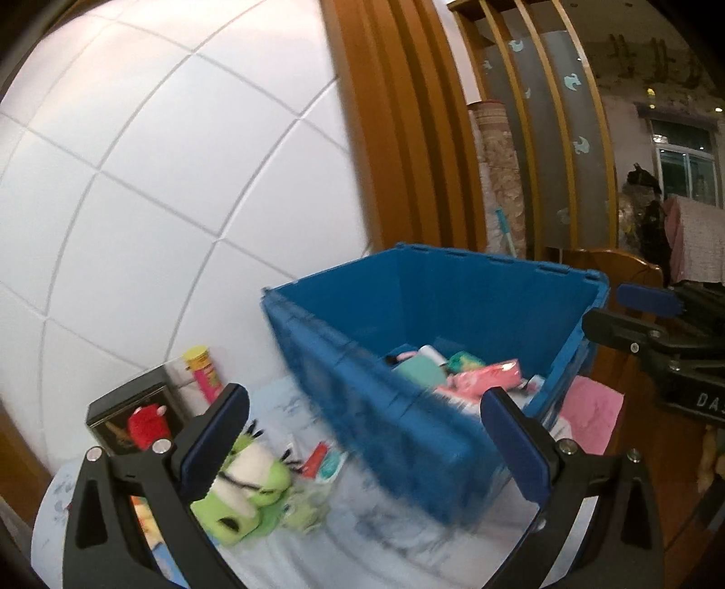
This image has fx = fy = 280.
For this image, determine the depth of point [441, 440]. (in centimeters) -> 18.5 cm
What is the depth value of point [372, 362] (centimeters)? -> 26.8 cm
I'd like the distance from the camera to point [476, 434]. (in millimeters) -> 165 mm
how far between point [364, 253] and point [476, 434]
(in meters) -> 0.779 m
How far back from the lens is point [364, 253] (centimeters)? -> 89.6 cm
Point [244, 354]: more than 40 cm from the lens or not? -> Yes
